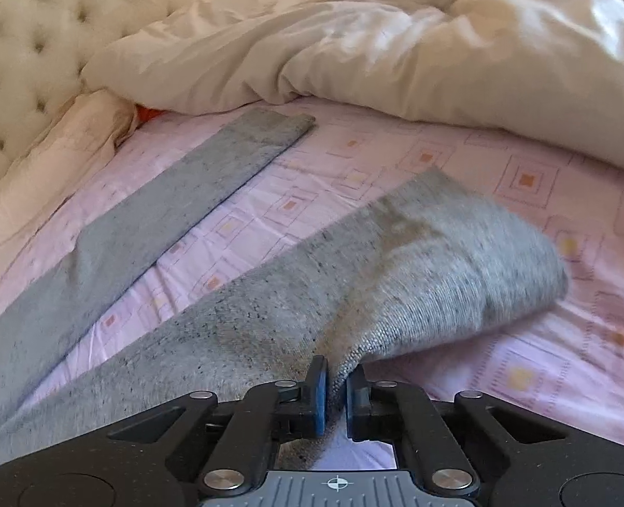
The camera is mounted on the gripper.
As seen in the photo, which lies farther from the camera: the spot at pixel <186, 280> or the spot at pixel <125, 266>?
The spot at pixel <125, 266>.
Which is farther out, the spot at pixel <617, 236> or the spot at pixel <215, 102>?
The spot at pixel <215, 102>.
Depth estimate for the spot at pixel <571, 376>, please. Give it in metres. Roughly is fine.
Approx. 0.13 m.
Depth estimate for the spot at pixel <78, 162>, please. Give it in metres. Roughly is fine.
Approx. 0.63 m.
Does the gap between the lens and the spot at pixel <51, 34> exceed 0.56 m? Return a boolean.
True
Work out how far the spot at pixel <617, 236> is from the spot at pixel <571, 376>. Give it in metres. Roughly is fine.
Approx. 0.09 m.
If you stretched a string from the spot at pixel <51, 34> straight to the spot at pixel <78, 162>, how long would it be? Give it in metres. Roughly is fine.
Approx. 0.52 m.
